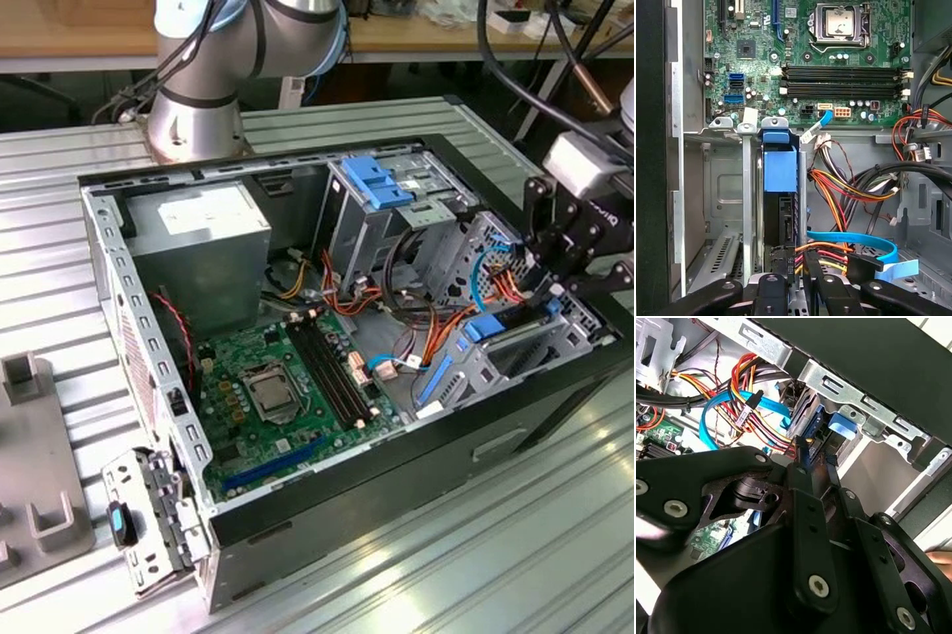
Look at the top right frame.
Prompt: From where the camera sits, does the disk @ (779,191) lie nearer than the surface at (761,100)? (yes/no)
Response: Yes.

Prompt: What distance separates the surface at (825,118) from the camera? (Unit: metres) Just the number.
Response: 0.269

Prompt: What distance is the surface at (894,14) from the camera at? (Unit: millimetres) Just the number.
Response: 325

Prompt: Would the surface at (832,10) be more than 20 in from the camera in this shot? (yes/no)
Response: No.

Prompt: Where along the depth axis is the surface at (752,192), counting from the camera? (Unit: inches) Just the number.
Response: 6.9

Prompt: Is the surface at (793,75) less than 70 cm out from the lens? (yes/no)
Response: Yes.

